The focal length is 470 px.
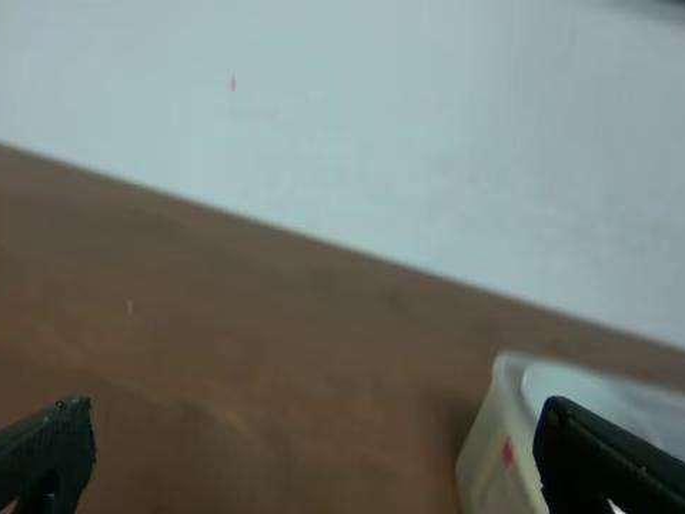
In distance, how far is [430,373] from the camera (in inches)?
16.63

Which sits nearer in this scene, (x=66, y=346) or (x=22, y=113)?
(x=66, y=346)

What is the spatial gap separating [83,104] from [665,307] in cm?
81.1

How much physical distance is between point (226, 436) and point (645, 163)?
54.9 cm

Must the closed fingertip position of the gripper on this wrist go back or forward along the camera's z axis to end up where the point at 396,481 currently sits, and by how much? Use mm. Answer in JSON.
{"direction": "forward", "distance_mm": 215}

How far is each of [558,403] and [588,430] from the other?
1.1 centimetres

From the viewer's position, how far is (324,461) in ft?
1.004

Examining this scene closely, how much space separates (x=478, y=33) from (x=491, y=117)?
0.302 feet

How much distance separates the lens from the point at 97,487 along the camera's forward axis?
24.3 centimetres

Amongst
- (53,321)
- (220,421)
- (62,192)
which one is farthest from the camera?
(62,192)

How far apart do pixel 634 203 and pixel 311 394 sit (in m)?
0.472

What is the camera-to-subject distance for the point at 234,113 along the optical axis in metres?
0.565

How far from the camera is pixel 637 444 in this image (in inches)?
2.96

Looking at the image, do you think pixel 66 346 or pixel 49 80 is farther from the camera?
pixel 49 80

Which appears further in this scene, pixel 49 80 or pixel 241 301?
pixel 49 80

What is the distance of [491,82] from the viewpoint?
1.740ft

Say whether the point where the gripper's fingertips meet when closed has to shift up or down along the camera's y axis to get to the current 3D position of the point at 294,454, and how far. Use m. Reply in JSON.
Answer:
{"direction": "down", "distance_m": 0.096}

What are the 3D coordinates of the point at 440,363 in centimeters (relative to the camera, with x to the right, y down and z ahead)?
(9.0, 9.9, 44.0)

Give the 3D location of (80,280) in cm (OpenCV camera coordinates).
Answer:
(-22.9, 2.1, 38.7)

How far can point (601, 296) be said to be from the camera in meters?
0.645

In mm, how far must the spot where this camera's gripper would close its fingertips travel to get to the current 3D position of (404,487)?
249

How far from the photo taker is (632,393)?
320 mm

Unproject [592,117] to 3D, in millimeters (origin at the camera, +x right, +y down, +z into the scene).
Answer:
(279, -156, 540)

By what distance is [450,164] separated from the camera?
0.576 metres

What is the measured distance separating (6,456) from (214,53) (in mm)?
552

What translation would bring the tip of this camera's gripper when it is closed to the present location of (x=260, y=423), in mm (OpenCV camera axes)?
(-49, 80, 222)

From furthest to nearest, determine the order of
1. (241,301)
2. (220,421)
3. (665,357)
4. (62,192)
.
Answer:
1. (665,357)
2. (62,192)
3. (241,301)
4. (220,421)
